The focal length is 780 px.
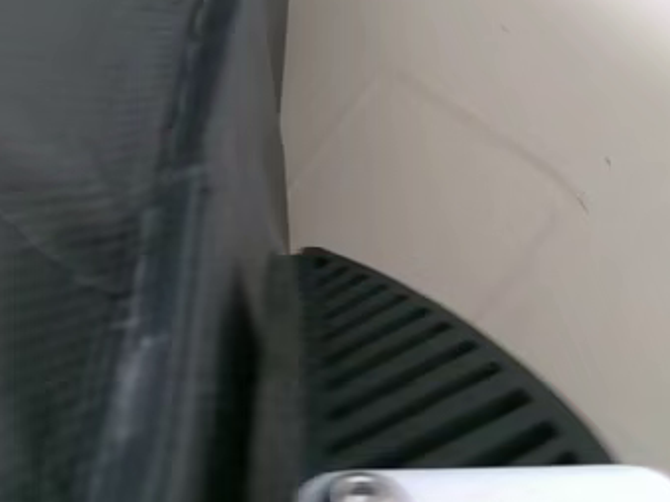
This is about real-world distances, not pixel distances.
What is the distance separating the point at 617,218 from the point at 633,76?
0.031 m

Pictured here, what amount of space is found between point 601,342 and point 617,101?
0.051 metres

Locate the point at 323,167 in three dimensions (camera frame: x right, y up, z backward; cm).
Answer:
(-0.3, 2.1, -19.3)

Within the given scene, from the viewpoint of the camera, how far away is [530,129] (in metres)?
0.170

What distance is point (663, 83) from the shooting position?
15.9cm

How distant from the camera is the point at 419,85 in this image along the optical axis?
187 millimetres

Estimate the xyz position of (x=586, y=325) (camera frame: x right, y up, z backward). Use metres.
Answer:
(0.048, -0.014, -0.152)

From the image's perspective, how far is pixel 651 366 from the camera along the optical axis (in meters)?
0.145

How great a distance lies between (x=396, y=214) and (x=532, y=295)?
37 mm

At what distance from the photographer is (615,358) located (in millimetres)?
148

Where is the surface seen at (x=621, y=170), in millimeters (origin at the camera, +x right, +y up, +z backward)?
(58, 16, -158)

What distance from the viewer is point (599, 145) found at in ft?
0.530

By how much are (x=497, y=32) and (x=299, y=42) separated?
56 mm

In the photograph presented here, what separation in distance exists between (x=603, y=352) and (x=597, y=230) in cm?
2.5

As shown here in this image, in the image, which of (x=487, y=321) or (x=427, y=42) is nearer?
(x=487, y=321)

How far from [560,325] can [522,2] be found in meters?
0.077

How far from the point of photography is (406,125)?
18.6cm

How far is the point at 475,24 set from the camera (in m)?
0.185

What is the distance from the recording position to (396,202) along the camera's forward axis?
181 millimetres
